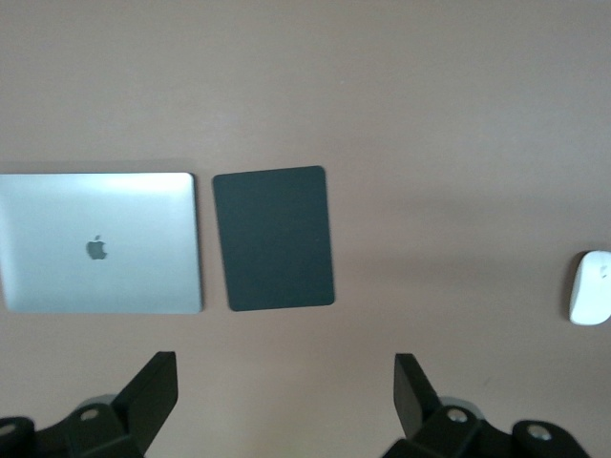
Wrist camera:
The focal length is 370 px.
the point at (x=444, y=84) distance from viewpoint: 50.1 cm
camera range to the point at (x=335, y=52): 49.6 cm
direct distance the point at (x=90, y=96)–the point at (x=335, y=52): 34.7 cm
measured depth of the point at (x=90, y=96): 51.4 cm
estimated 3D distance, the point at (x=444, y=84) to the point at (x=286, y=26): 22.7 cm
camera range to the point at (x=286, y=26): 49.2 cm
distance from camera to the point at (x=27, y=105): 51.8 cm
